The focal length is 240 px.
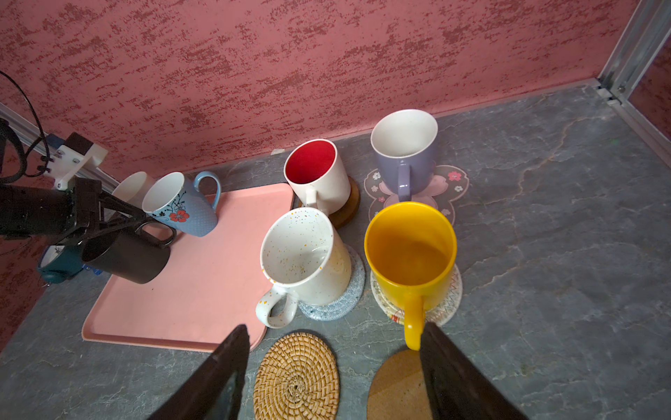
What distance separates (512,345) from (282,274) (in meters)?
0.253

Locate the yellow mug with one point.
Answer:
[410, 254]

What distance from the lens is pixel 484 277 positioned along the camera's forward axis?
0.274m

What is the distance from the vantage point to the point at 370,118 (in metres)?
0.486

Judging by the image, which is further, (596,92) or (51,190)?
(596,92)

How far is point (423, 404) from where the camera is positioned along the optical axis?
0.733ft

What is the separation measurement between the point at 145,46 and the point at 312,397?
56.3 centimetres

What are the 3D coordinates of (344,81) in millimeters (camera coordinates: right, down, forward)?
(23, -208, 430)

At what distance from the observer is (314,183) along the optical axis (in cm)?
31.7

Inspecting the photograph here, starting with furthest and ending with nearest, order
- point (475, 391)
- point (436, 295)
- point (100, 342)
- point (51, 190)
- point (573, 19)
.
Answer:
1. point (100, 342)
2. point (573, 19)
3. point (51, 190)
4. point (436, 295)
5. point (475, 391)

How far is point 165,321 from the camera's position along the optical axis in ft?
1.257

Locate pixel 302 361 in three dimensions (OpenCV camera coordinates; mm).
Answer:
(-34, 177, 283)

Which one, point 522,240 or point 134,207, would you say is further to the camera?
point 134,207

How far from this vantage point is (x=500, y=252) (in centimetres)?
28.2

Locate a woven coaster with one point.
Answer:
[448,303]

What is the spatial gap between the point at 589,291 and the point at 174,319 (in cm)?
54.1

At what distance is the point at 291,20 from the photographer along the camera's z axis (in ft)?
1.185

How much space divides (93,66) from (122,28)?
123 millimetres

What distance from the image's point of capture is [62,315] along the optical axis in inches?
18.74
